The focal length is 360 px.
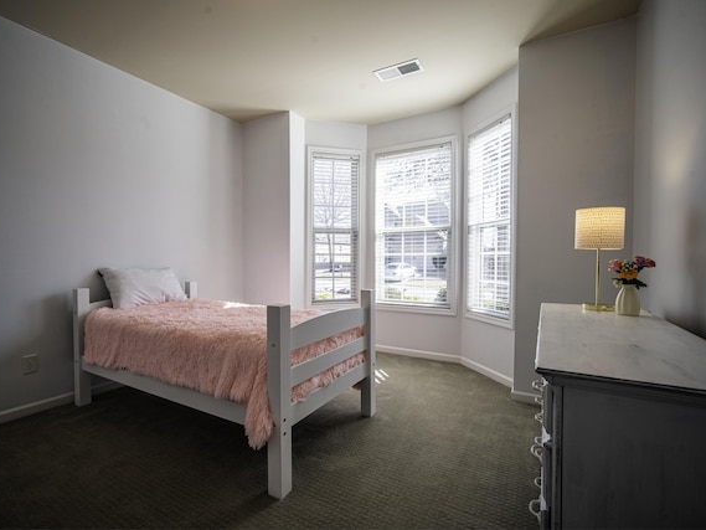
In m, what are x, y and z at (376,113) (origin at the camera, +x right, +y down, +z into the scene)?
(0.24, -1.58, 3.78)

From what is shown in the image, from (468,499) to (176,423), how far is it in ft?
5.80

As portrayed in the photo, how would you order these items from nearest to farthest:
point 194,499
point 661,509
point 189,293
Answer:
point 661,509
point 194,499
point 189,293

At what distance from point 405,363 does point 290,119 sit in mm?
2748

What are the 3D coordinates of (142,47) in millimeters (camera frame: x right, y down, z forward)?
(-1513, -1555, 2532)

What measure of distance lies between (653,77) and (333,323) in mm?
2219

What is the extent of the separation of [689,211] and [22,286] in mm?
3685

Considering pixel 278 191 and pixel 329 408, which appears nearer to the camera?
pixel 329 408

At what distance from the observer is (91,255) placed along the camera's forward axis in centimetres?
266

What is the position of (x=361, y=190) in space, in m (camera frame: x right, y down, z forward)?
(0.09, -0.84, 4.07)

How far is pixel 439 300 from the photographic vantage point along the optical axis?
3808 millimetres

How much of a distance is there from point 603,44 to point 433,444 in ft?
9.04

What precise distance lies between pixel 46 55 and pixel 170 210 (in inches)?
52.6

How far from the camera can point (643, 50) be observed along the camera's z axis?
2.23 m

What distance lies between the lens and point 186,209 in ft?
11.1

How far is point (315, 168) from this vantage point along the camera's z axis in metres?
3.98

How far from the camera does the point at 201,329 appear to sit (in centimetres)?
192

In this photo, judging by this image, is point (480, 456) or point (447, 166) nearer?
point (480, 456)

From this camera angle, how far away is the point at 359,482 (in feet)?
5.61

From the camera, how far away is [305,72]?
2.95 meters

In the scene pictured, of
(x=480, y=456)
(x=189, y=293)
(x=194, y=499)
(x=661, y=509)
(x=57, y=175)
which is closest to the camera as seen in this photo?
(x=661, y=509)

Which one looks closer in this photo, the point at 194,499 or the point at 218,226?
the point at 194,499

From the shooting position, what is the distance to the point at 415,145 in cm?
385
